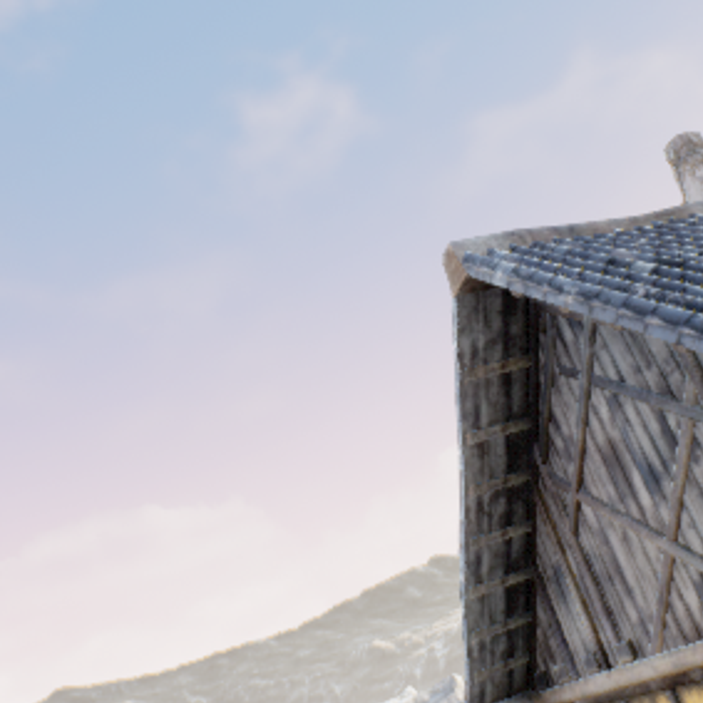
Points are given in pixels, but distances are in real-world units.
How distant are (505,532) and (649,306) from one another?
357 centimetres

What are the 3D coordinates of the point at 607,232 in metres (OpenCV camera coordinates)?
(2.04, -0.95, 6.03)

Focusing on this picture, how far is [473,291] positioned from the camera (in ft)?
19.4

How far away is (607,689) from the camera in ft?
20.6

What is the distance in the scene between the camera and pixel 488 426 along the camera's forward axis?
21.2ft

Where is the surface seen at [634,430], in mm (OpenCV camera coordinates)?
(1893, 499, 5229)

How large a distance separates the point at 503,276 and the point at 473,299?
2.79ft

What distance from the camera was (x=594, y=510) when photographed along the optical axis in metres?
5.96

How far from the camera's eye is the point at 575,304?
4.34m

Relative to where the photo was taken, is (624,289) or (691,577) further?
(691,577)

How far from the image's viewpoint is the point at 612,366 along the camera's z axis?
5307 mm

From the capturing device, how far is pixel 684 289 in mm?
4034

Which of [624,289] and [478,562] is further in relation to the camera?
[478,562]

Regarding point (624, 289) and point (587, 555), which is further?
point (587, 555)

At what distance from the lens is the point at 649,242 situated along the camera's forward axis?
5.39 meters

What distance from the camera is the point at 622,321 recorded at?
3946mm

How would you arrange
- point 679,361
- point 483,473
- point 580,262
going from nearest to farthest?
point 679,361, point 580,262, point 483,473

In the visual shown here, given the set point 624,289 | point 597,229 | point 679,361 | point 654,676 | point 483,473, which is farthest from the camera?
point 483,473

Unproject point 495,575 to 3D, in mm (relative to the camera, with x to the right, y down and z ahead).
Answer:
(1279, 1851, 7079)

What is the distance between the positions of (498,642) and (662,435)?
3202 mm

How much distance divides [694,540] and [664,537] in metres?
0.27

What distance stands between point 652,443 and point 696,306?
161cm

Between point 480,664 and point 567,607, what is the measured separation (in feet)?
3.71
